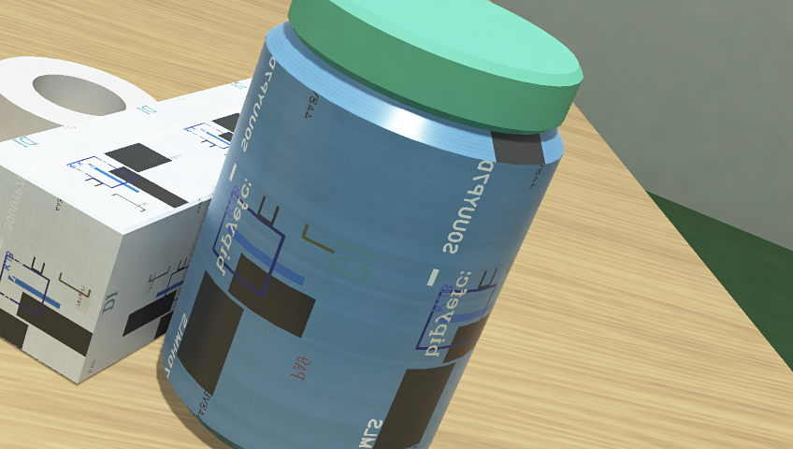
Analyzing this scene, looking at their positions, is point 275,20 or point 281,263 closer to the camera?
point 281,263

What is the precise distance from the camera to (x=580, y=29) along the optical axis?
361.3 cm

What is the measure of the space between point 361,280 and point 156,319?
0.255ft

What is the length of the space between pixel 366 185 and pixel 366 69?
25 mm

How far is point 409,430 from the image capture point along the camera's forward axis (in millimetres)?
291

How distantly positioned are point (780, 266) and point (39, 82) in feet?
11.160

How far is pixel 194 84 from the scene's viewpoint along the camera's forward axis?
0.514 m

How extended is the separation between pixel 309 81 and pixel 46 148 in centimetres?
8.2

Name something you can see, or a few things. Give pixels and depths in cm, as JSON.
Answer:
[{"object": "jar", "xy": [366, 221], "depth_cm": 25.8}]

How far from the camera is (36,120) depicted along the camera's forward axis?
1.241 feet

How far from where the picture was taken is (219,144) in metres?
0.343

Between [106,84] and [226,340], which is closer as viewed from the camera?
[226,340]

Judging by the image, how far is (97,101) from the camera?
423 millimetres

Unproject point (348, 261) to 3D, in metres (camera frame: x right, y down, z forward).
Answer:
(-0.011, 0.008, 0.262)

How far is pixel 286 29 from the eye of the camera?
27.6cm

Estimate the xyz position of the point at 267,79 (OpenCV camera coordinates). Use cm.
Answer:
(-2.9, -3.3, 26.7)

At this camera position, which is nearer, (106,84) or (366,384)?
(366,384)

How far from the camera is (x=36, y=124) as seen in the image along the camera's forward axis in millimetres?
379
